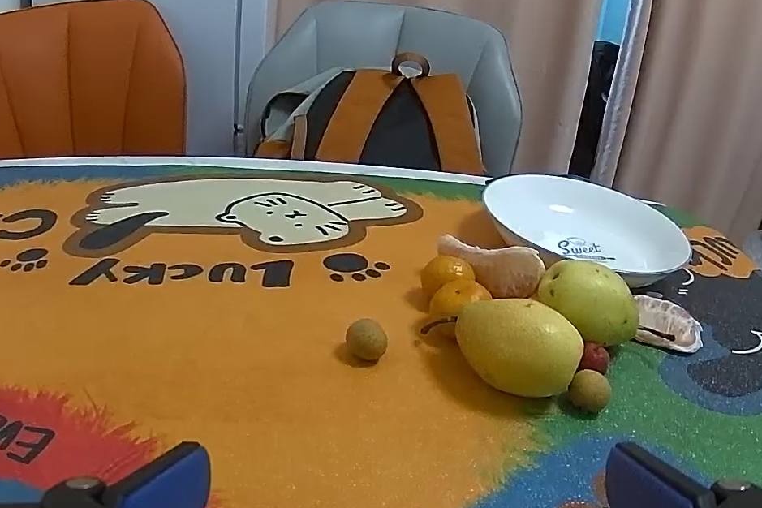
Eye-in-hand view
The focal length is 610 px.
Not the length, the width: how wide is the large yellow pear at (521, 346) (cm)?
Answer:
8.1
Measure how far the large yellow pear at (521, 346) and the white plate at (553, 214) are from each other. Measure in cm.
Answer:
29.5
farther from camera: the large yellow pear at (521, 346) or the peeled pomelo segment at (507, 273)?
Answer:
peeled pomelo segment
